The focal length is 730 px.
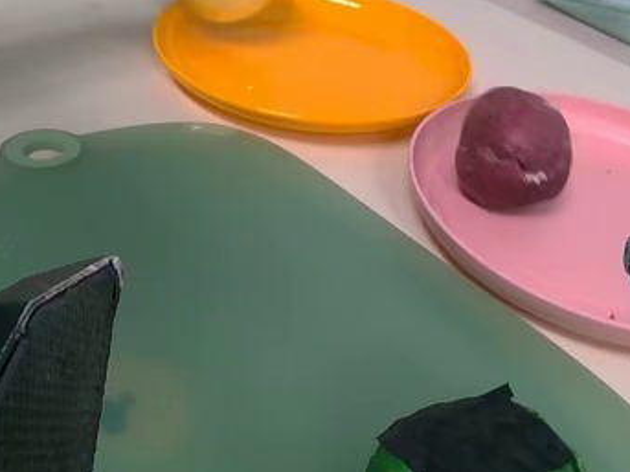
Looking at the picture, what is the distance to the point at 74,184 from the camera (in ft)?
1.060

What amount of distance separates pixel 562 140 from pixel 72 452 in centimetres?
28.8

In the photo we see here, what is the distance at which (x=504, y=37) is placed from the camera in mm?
546

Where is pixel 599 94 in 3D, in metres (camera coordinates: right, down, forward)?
(0.191, -0.095, 0.487)

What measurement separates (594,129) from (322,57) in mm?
170

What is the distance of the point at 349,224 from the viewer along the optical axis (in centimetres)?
33.0

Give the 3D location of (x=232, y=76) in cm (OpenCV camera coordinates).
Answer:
(-4.8, -9.4, 42.6)

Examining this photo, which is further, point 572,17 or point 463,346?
point 572,17

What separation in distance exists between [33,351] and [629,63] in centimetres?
55.8

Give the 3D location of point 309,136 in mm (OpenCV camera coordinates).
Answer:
(-3, -53, 388)

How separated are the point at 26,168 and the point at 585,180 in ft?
0.911

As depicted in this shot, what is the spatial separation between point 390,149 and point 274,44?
130mm

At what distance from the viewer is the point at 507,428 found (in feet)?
0.624

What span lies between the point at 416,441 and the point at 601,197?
0.757ft

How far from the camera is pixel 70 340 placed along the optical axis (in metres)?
0.081

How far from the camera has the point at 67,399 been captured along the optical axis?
0.079 meters

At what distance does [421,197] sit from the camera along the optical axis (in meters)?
0.322

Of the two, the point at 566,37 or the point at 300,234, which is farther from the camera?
the point at 566,37

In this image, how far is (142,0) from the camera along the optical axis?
19.98 inches

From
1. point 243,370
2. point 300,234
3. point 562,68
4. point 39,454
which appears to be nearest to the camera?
point 39,454

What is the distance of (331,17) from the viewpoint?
504 millimetres

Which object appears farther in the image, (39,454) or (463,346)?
(463,346)

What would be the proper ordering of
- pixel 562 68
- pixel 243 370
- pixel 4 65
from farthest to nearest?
pixel 562 68, pixel 4 65, pixel 243 370
